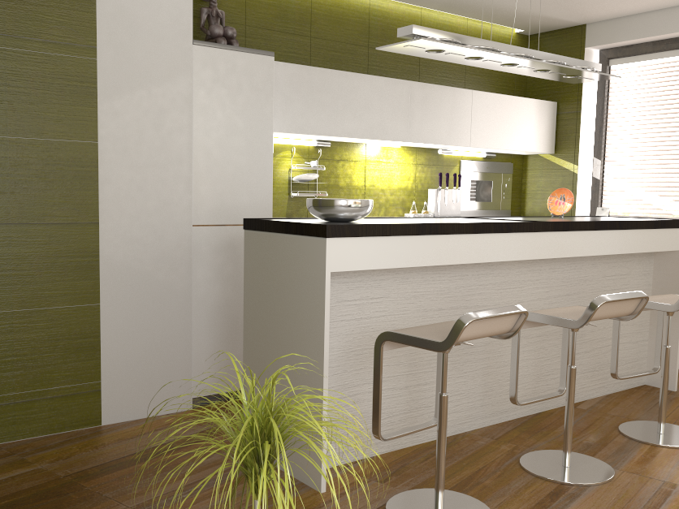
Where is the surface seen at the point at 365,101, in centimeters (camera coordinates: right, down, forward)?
(18, -103, 491)

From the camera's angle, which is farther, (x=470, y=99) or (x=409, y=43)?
(x=470, y=99)

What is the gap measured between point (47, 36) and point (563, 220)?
9.64 feet

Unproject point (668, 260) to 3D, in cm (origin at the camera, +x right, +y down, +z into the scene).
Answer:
(217, 4, 483)

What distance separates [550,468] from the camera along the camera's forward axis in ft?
11.0

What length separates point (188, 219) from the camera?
401 cm

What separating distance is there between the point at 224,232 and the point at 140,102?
2.84 ft

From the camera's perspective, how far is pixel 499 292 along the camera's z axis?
13.0ft

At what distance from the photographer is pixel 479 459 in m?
3.47

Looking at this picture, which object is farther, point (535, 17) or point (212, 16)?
point (535, 17)

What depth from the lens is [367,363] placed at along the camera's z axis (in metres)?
3.40

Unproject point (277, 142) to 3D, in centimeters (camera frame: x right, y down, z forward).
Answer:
(-42, -75, 485)

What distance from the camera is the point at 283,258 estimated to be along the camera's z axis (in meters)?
3.19

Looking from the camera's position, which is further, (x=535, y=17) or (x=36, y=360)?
(x=535, y=17)

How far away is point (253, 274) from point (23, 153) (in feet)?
4.14

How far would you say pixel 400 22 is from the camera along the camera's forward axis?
5480 mm

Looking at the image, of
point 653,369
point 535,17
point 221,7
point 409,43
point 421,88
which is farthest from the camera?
point 535,17

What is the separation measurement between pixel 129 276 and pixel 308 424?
8.09 feet

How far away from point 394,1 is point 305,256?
309 cm

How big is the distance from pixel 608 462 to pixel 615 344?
0.69 meters

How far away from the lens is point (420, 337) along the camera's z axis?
265 centimetres

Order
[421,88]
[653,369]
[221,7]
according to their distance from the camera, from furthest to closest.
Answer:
[421,88] → [221,7] → [653,369]

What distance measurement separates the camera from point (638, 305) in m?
3.29
